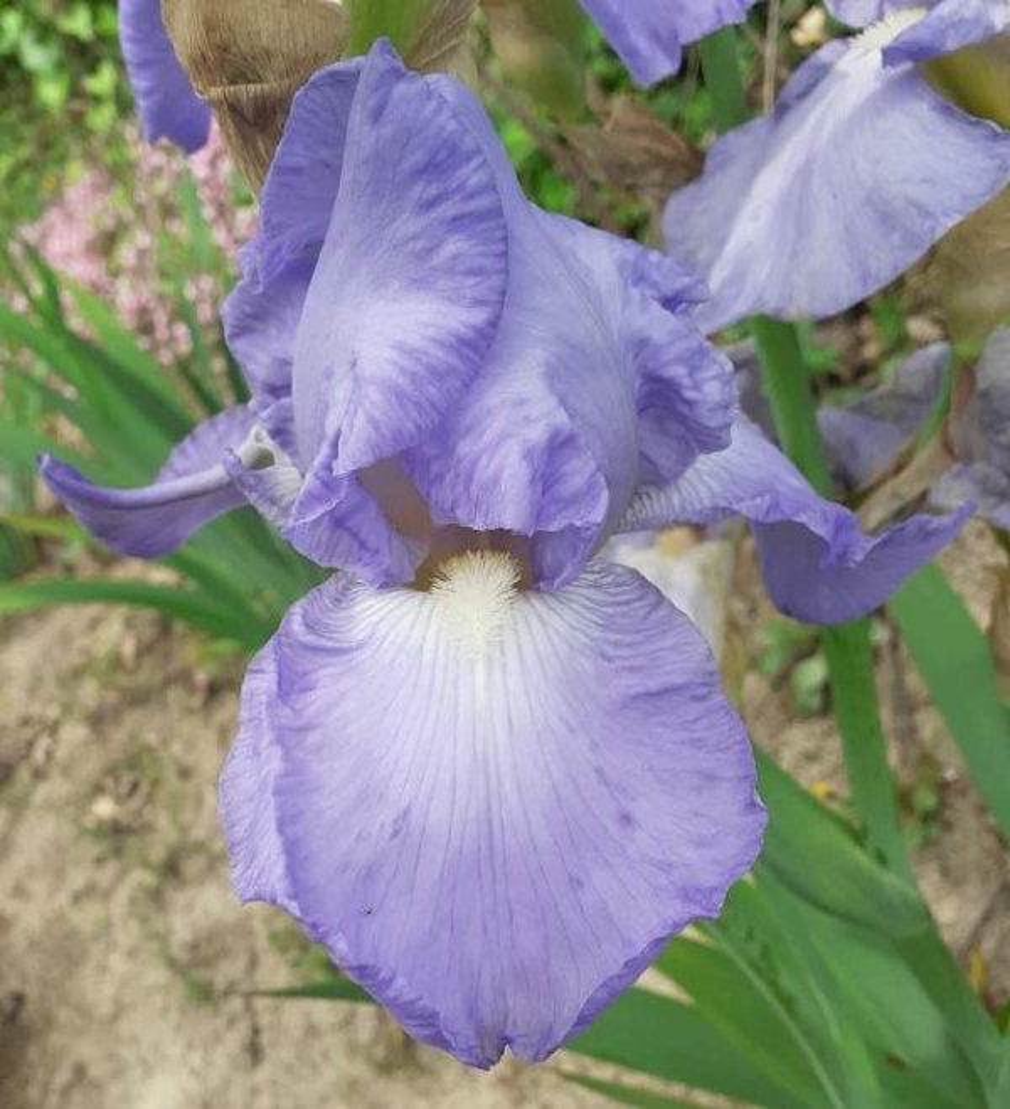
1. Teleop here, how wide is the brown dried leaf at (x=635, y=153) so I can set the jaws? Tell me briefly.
1.6 cm
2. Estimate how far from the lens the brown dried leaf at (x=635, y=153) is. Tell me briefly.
Around 42.1 cm.
